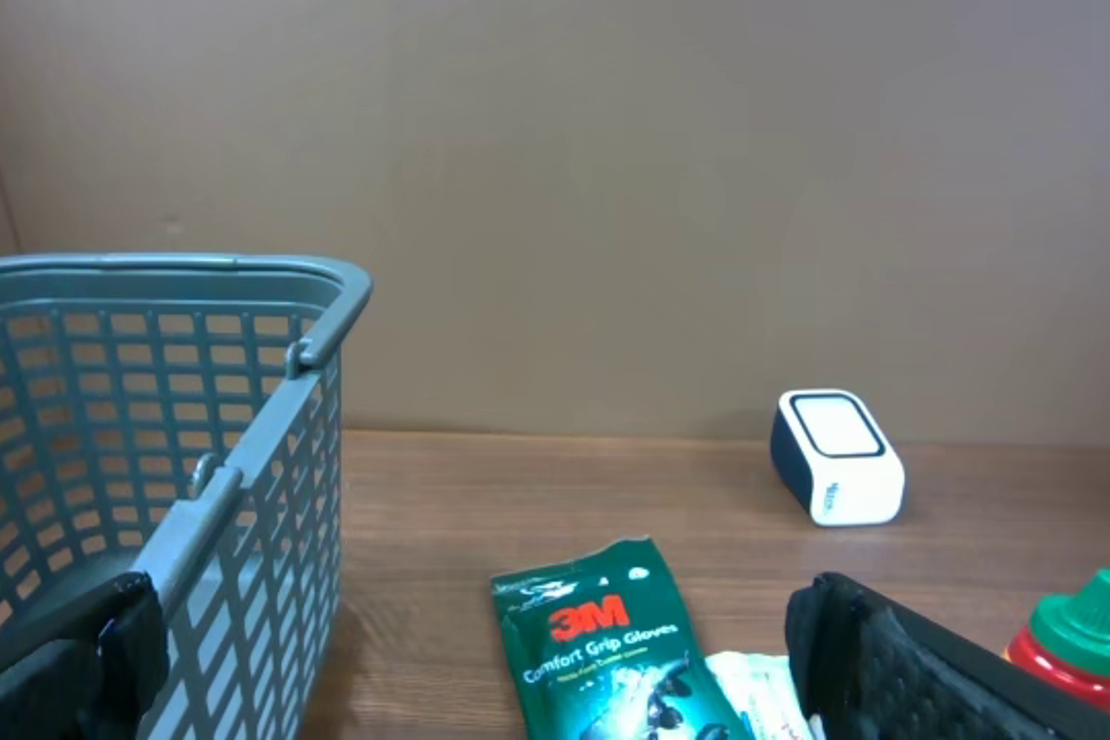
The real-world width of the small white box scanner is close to 4.0 inches.
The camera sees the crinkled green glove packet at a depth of 17.1 inches.
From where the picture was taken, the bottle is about 12.5 inches away.
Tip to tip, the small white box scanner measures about 5.6 inches.
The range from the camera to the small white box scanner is 24.6 inches.
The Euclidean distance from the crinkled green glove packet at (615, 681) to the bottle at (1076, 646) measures 9.5 inches.
